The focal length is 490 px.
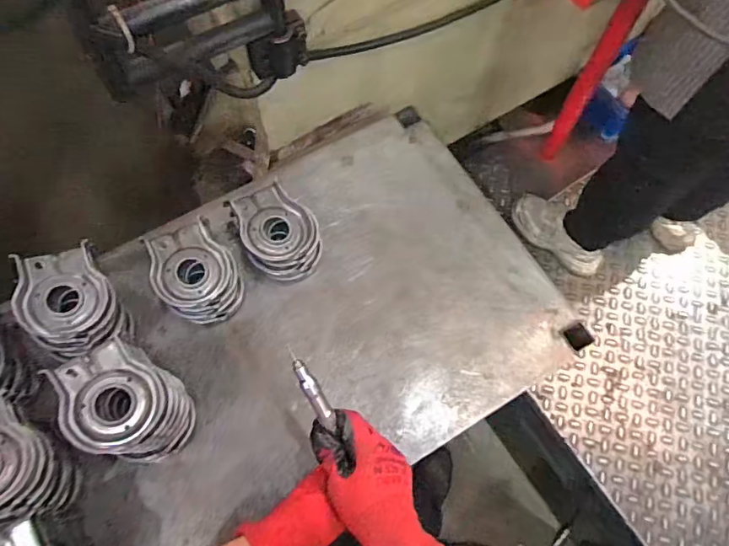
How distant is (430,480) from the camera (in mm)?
1248

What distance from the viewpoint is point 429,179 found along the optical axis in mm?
807

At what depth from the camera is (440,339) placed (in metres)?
0.731

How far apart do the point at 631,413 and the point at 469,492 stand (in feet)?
1.585

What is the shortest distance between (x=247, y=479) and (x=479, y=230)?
0.498 meters

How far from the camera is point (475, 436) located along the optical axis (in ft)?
4.593

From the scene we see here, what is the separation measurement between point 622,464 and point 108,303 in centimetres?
107.6

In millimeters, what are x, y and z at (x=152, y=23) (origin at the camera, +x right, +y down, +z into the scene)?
(-206, -243, 477)

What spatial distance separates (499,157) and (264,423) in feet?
3.341

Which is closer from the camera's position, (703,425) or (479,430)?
(703,425)

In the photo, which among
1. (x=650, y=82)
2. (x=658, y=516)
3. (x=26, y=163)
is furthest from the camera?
(x=658, y=516)

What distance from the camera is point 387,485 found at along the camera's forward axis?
0.424m

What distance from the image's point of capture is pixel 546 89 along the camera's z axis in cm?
122.2

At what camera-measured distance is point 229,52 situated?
0.578m

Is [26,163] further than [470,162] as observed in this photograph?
No

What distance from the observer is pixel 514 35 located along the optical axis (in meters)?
1.032

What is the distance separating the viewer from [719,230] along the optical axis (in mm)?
1294

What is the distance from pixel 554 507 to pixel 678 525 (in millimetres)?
346

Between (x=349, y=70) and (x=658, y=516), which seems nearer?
(x=349, y=70)

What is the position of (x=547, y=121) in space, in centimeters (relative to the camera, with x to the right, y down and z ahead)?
(48.6, -40.3, 130.4)

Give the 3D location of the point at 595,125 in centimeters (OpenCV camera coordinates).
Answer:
(60.3, -38.4, 128.1)

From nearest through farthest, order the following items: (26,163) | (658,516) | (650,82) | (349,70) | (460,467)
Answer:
(26,163), (650,82), (349,70), (658,516), (460,467)

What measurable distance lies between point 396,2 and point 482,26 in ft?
1.206
